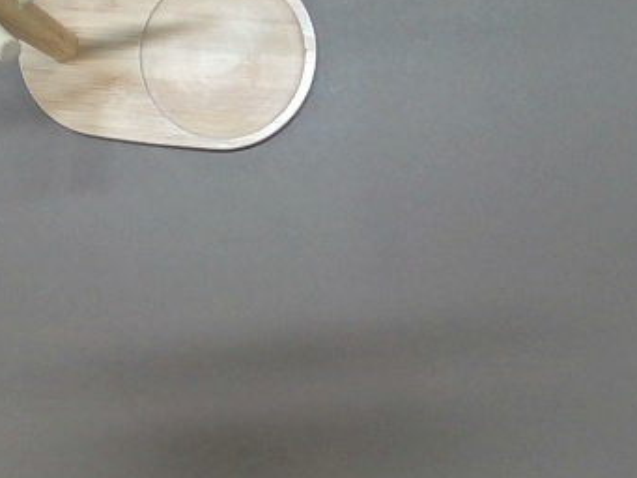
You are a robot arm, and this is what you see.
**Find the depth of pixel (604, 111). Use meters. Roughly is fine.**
0.54 m.

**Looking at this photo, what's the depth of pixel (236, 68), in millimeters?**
521 mm.

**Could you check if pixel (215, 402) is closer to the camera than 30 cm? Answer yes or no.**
No.

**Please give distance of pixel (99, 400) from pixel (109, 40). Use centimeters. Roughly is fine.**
27 cm.

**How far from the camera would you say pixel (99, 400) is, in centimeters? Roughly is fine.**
54 cm.

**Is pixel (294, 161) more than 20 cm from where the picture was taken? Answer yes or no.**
Yes.

